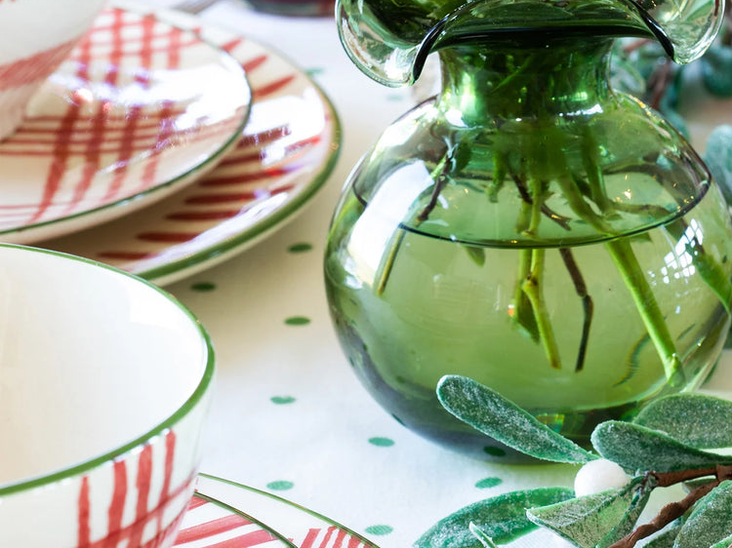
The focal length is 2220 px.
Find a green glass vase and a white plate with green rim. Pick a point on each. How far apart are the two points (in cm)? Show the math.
Green glass vase: at (527, 208), depth: about 70.5 cm
White plate with green rim: at (236, 181), depth: about 87.5 cm
Difference in the image plane: about 11.5 cm
Depth difference = 87.5 - 70.5 = 17.0 cm
Straight-line distance = sqrt(difference in the image plane^2 + depth difference^2) = sqrt(11.5^2 + 17.0^2) = 20.5 cm
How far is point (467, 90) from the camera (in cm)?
72.0
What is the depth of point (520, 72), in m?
0.71
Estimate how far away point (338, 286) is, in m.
0.73
